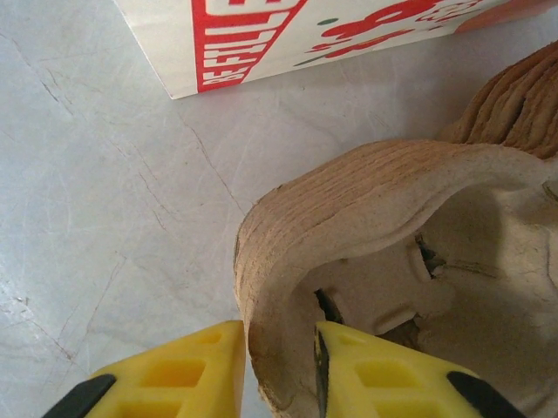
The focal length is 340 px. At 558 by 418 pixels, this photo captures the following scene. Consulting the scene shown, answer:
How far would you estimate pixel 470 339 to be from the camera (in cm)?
12.9

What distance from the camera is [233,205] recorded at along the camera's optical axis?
173 millimetres

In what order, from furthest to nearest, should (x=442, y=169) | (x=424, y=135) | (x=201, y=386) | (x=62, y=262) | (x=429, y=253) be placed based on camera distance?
1. (x=424, y=135)
2. (x=62, y=262)
3. (x=429, y=253)
4. (x=442, y=169)
5. (x=201, y=386)

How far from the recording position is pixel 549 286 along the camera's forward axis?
0.11 m

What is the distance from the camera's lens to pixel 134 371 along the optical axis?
0.07 metres

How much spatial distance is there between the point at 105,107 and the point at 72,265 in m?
0.08

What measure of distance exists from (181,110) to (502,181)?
13.1 centimetres

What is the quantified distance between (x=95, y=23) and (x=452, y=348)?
0.652 feet

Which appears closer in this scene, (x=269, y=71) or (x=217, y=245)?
(x=269, y=71)

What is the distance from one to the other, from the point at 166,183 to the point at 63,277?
67mm

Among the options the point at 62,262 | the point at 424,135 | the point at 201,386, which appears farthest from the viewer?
the point at 424,135

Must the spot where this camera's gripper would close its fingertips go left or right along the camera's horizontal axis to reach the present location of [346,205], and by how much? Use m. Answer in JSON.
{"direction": "right", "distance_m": 0.017}

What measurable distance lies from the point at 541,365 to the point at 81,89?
8.11 inches

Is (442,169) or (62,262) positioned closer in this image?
(442,169)

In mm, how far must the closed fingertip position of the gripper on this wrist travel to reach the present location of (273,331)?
6

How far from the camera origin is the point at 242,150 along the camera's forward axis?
169mm

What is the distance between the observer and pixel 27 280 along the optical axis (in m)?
0.16

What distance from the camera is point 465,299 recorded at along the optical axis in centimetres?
13.4

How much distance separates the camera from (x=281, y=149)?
0.17 meters

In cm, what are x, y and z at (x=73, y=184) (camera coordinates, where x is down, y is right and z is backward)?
(-1.2, -9.2, -15.6)

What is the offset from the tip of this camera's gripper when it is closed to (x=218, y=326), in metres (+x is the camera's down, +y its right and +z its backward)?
(-0.006, -0.016, 0.007)

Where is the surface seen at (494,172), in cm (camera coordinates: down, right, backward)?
(-1.0, 6.0, -9.3)

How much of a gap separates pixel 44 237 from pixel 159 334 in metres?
0.07

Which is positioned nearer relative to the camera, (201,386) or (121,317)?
(201,386)

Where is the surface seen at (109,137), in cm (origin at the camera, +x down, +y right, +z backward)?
(-3.3, -7.5, -15.5)

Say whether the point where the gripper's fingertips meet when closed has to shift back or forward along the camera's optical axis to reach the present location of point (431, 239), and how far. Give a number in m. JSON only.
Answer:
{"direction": "forward", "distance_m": 0.046}

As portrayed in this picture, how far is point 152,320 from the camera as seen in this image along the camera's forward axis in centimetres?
17.5
